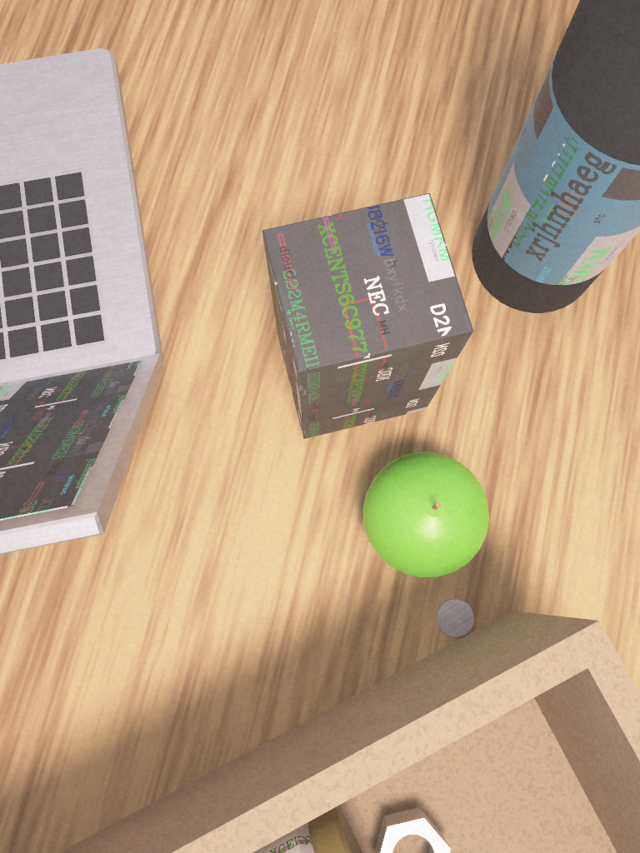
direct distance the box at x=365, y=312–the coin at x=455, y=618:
18.7 centimetres
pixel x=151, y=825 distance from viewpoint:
30.6 centimetres
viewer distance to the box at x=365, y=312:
28.3 centimetres
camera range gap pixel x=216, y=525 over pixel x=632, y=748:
13.7 centimetres
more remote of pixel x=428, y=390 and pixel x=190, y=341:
pixel x=190, y=341
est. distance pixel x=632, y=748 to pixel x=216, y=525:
22.9 centimetres
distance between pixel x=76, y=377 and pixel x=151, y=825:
22.2 centimetres
